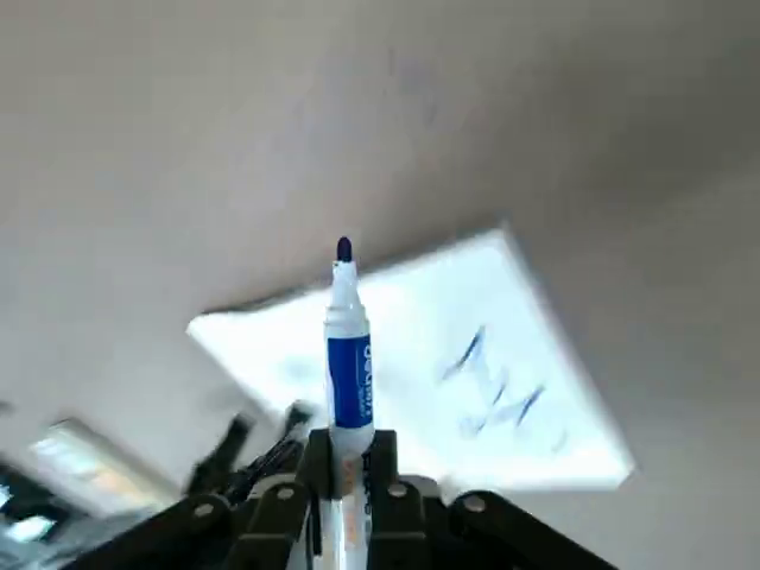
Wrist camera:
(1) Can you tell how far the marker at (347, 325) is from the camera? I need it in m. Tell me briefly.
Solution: From where the picture was taken, the marker at (347, 325) is about 0.135 meters away.
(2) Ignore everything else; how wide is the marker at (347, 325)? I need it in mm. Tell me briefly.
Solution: For the marker at (347, 325), the width is 13 millimeters.
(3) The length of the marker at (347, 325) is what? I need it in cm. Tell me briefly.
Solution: Measured end to end, the marker at (347, 325) is approximately 6.7 centimeters.
